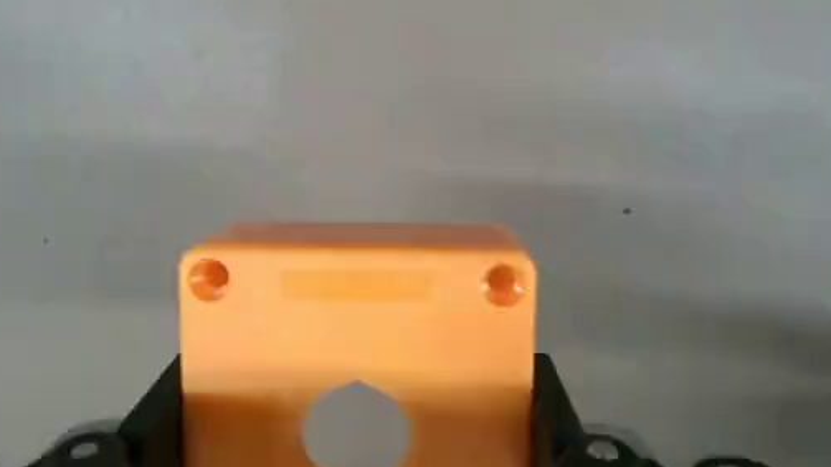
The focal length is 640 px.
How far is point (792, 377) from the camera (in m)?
0.34
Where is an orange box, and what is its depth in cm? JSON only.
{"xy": [296, 311], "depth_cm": 12.4}
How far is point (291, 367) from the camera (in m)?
0.12
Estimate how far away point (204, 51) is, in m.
0.32
